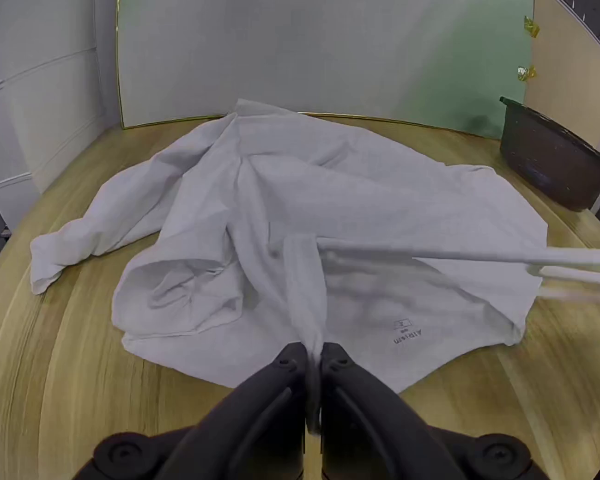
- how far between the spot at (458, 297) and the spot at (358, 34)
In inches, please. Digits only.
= 22.2
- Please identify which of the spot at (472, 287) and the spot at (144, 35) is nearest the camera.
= spot at (472, 287)
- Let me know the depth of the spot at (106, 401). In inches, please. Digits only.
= 4.8
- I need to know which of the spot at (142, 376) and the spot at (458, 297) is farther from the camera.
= spot at (458, 297)
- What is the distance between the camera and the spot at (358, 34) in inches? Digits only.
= 17.7
